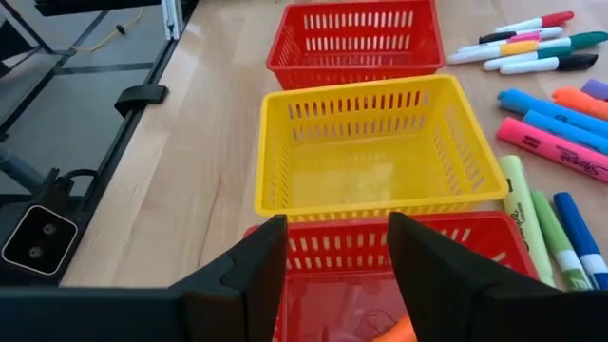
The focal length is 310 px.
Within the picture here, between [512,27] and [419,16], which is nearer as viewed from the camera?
[419,16]

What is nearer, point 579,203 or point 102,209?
point 579,203

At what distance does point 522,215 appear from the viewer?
0.689ft

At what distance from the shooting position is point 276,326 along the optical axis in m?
0.192

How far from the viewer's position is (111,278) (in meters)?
0.234

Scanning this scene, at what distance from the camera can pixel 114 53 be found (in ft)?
6.607

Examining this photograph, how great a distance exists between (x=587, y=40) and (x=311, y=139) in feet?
0.986

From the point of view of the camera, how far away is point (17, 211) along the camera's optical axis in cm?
21.8

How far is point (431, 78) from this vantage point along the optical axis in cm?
23.7

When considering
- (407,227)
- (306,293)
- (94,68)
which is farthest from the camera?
(94,68)

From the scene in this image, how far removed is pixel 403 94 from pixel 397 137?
0.043 m

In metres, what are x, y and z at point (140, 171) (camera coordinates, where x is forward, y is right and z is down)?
(0.294, -0.160, -0.001)

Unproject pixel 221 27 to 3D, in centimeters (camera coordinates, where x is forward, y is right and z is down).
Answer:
(43.2, -12.0, -20.5)

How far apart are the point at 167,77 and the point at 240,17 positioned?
145mm

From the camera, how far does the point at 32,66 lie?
2029mm

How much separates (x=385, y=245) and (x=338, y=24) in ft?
0.830

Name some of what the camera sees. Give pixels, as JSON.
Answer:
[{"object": "orange marker", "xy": [399, 330]}]

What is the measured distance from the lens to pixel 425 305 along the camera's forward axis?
8.0cm
